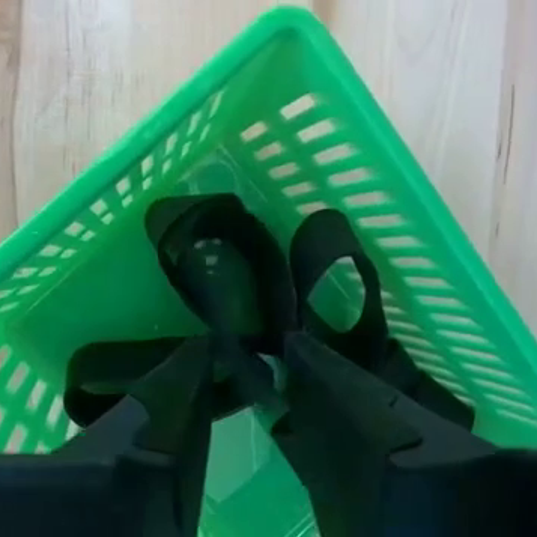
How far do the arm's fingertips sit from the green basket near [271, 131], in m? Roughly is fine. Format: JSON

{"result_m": 0.06}

